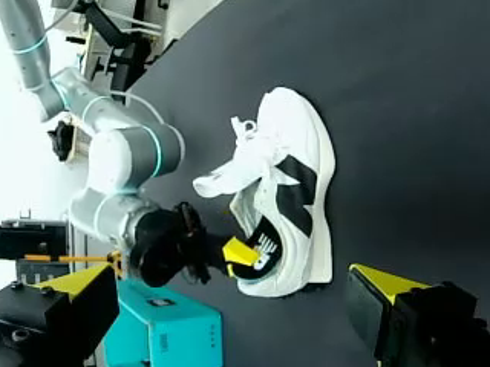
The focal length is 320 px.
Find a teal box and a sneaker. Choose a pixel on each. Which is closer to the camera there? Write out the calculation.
Teal box: pixel (163, 346), depth ≈ 49.8 cm
Sneaker: pixel (277, 175), depth ≈ 39.4 cm
Compare the depths: 39.4 < 49.8
Closer to the camera: sneaker
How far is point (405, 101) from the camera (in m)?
0.345
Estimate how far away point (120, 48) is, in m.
2.388
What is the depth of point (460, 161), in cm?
28.2
